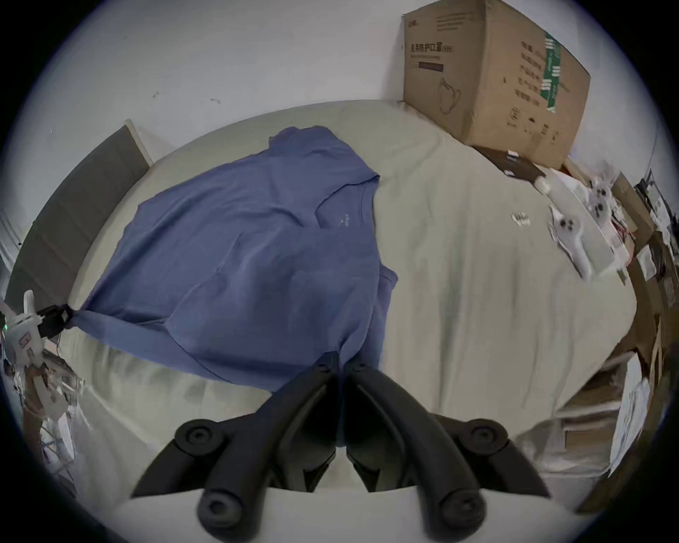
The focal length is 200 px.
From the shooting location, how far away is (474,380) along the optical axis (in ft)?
0.460

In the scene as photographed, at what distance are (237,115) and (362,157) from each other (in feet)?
2.893

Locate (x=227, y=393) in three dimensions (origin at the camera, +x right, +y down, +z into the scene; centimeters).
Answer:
(-10.7, 11.7, 15.0)

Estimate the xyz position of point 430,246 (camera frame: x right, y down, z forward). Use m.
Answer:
(0.109, -0.031, 0.225)

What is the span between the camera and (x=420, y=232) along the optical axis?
237mm

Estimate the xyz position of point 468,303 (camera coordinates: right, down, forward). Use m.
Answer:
(0.136, 0.033, 0.182)

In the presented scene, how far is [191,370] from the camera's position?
0.503 ft

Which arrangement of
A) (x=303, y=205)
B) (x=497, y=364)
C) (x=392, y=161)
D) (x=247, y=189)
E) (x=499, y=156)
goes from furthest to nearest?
(x=499, y=156), (x=392, y=161), (x=247, y=189), (x=303, y=205), (x=497, y=364)

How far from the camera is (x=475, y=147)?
404mm

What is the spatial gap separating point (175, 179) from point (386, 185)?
628 mm

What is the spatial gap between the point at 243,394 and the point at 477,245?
1.036 feet

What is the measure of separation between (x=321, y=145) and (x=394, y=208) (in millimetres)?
231

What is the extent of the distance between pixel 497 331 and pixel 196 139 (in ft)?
4.355

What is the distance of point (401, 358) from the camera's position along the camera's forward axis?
0.161 meters

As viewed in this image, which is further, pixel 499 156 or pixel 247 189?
pixel 499 156

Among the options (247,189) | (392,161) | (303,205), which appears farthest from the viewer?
(392,161)

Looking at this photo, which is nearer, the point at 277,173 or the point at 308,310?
the point at 308,310

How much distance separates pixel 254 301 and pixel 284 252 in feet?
0.212

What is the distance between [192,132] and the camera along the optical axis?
2.386 feet

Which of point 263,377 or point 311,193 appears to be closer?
point 263,377

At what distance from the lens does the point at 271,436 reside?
45 millimetres

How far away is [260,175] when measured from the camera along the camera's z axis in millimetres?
308

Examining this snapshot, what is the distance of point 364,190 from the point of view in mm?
281
